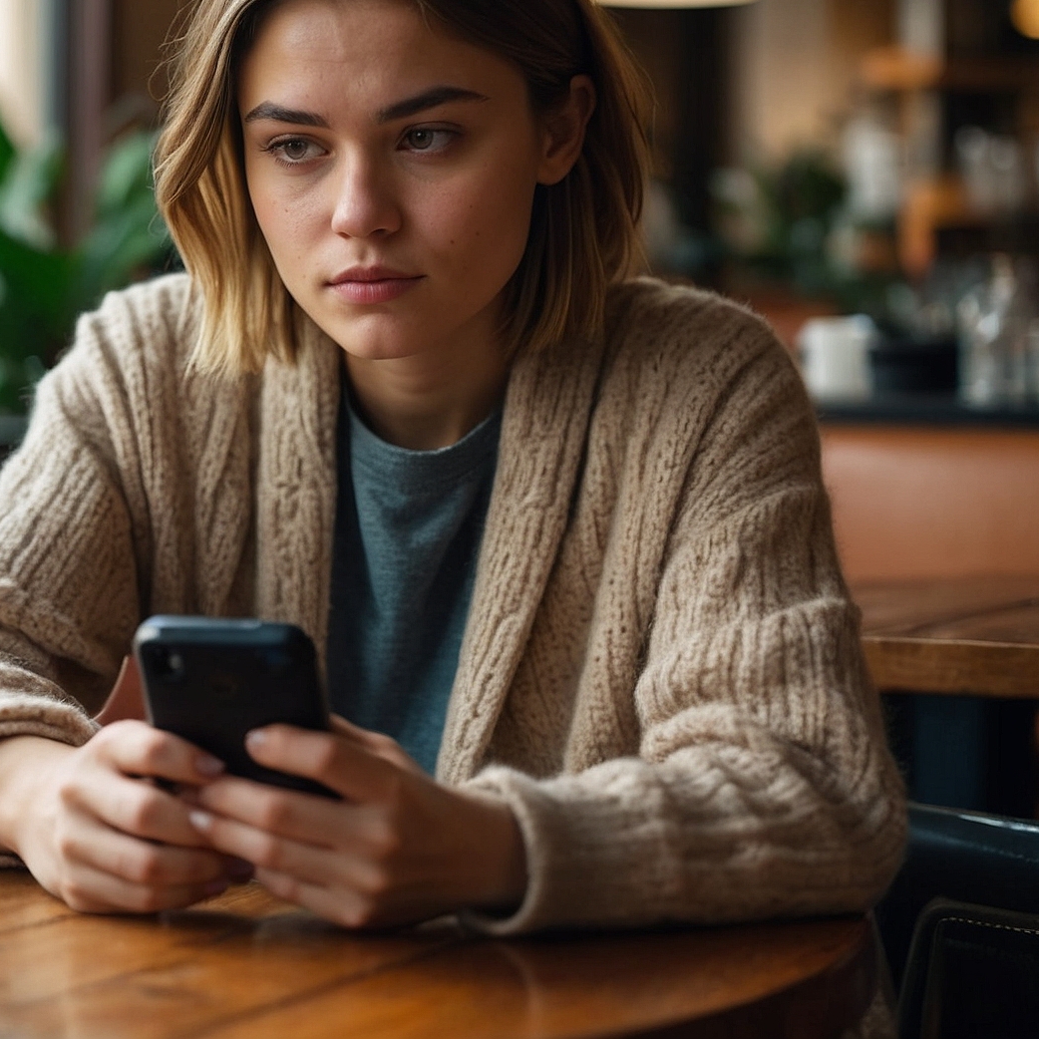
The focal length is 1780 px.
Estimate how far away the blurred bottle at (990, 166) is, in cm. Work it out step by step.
Opposite edges: (984, 129), (984, 217)
Physical span ≈ 33.8 cm
Span in pixels = 217 − 129 = 88 px
Depth = focal length × physical span ÷ span in pixels = 1780 × 33.8 ÷ 88 = 683.7 cm
